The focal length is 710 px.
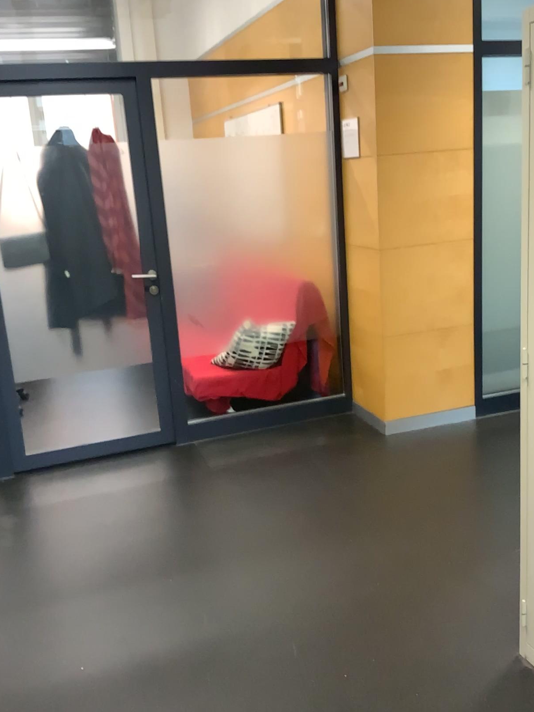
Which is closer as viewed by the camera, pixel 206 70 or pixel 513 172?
pixel 206 70

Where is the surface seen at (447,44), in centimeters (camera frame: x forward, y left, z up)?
(367, -96, 166)

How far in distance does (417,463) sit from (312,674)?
167cm

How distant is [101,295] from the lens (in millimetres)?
3957

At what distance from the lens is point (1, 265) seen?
12.1ft

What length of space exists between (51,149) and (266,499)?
6.92 feet

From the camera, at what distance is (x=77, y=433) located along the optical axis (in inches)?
163

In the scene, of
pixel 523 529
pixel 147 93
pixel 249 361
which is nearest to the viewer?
pixel 523 529

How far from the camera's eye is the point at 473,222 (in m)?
4.08

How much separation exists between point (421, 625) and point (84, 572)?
1.35 m

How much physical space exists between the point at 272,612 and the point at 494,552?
93cm

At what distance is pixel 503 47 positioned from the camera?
3854 millimetres

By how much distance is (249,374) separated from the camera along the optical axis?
4.32 metres

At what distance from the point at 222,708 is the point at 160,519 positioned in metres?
1.24

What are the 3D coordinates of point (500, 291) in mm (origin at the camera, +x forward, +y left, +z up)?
(4293, -1431, 393)

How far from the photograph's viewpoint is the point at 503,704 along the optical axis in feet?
6.70

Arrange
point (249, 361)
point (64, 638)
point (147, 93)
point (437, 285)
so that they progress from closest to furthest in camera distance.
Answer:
point (64, 638) < point (147, 93) < point (437, 285) < point (249, 361)

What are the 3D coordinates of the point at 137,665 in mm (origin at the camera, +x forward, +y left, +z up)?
(2337, 419, -999)

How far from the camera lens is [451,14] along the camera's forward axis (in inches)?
145

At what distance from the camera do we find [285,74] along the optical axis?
12.7 ft

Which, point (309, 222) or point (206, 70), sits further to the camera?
point (309, 222)

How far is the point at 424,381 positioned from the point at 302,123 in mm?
1793

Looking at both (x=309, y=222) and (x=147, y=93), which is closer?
(x=147, y=93)
